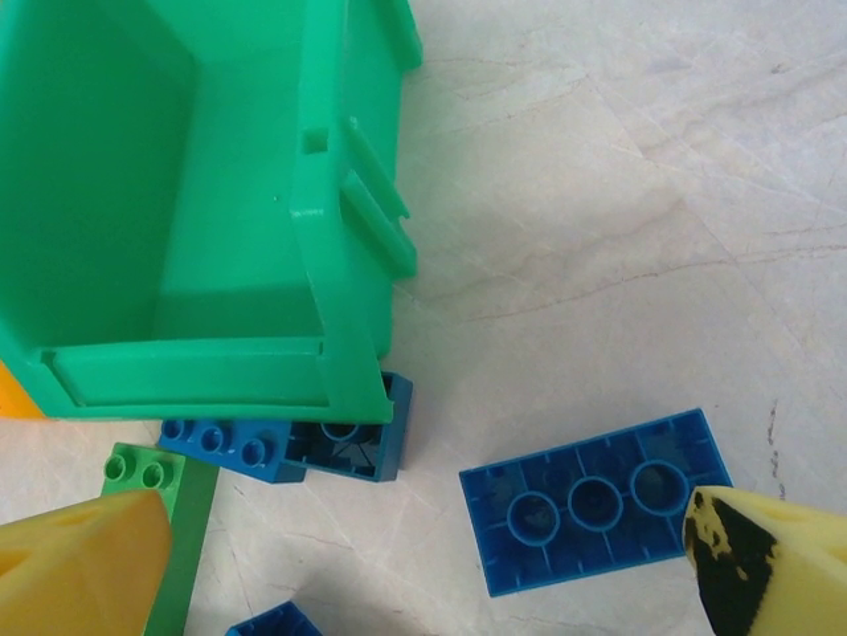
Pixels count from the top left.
How far ahead of the fingertips, along the approach axis, is the upside-down blue lego near x=596, y=504?
31mm
Relative to where the hand is now, is the upside-down blue lego near x=596, y=504 left or right?
A) right
B) left
A) right
